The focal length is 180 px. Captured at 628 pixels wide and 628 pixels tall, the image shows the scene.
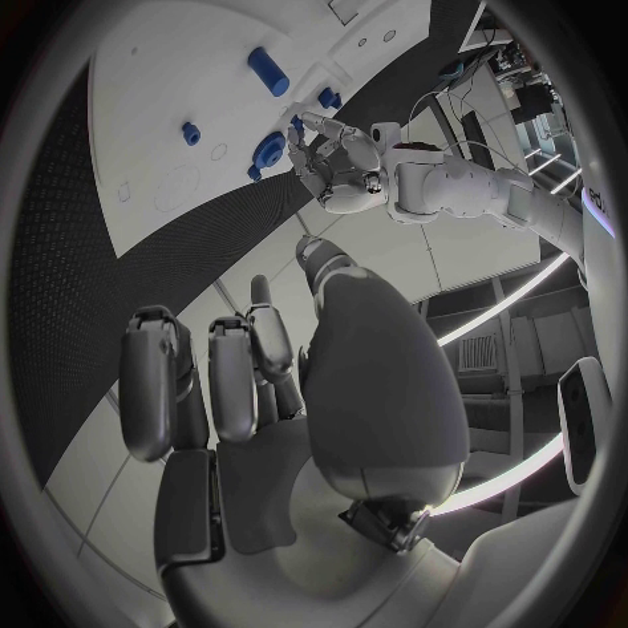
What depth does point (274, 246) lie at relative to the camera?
1255 millimetres

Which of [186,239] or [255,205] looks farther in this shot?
[255,205]

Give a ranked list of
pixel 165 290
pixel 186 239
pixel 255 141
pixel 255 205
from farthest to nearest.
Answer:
pixel 255 205
pixel 165 290
pixel 186 239
pixel 255 141

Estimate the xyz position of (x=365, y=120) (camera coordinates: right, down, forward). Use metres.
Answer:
(0.165, -0.486, 0.421)

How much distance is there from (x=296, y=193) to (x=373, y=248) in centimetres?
69.6

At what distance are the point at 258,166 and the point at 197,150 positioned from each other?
0.131 meters

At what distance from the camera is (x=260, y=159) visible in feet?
0.793

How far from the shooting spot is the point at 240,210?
0.421m

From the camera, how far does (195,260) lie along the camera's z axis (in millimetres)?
428

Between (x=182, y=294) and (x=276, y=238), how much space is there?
837 mm

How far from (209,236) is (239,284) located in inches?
37.21

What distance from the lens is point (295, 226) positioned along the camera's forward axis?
1226 millimetres

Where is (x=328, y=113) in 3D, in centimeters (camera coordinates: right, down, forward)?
(3.0, -31.3, 26.4)

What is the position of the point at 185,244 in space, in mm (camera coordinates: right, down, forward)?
(-274, -118, 310)

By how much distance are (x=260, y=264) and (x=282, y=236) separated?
0.227 metres

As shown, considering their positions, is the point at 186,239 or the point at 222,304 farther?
the point at 222,304

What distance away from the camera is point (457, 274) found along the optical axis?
1.041m

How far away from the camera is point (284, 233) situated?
125.1cm

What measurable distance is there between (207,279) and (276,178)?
0.493m

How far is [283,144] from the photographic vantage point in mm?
246

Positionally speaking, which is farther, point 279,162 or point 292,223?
point 292,223

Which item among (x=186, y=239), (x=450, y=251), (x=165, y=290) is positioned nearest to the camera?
(x=186, y=239)

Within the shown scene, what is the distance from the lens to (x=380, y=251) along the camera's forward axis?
46.87 inches
